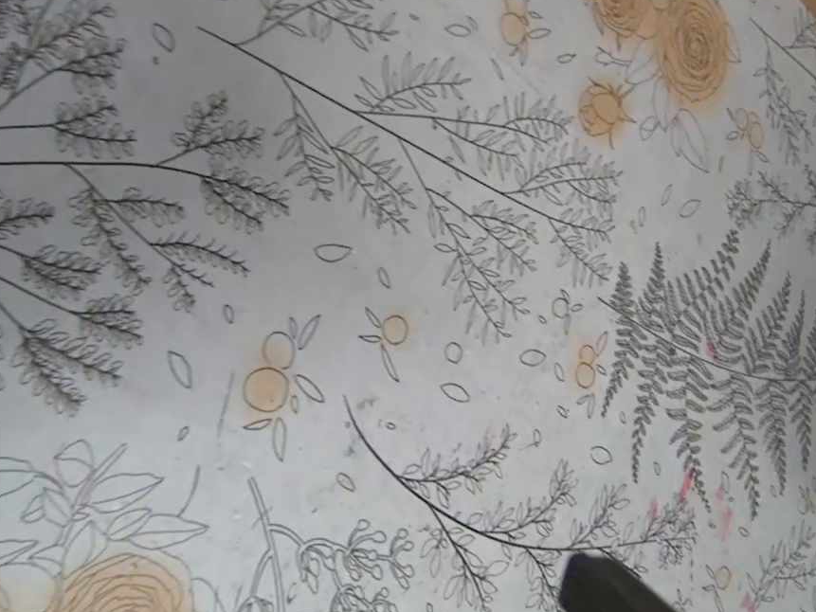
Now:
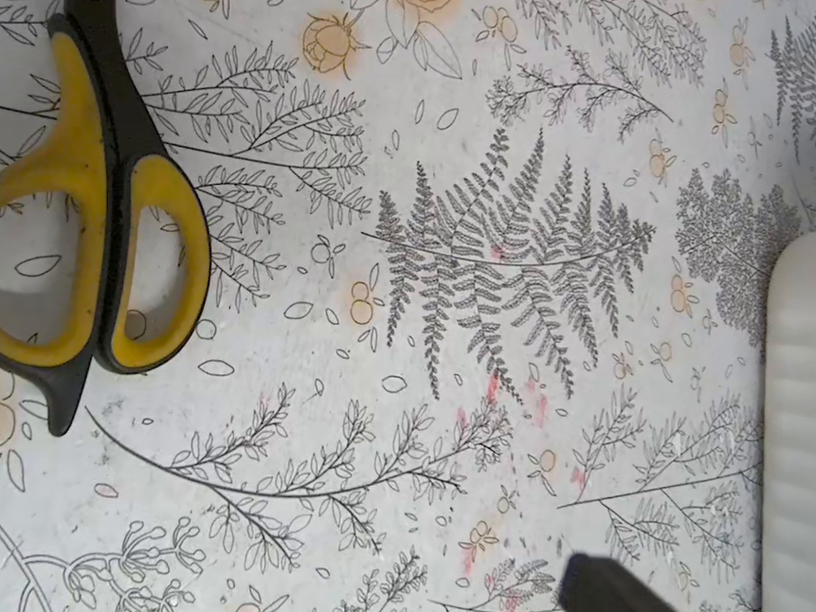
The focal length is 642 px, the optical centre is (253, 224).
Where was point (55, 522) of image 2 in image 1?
[300, 498]
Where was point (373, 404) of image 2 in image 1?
[580, 469]
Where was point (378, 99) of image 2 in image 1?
[634, 173]
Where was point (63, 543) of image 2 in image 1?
[303, 521]
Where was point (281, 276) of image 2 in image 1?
[523, 319]
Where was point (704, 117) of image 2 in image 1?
out of view
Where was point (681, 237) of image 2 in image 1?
out of view
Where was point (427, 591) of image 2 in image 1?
out of view
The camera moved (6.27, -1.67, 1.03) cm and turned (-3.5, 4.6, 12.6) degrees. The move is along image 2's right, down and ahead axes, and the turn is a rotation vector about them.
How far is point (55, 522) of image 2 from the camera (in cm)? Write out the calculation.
Match in image 1: (300, 498)
Lens distortion: small, but non-square pixels can throw off triangulation
Depth by eye ≈ 16.4 cm
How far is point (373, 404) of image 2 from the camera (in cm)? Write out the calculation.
Match in image 1: (580, 469)
Lens distortion: small, but non-square pixels can throw off triangulation
Depth by eye ≈ 21.2 cm
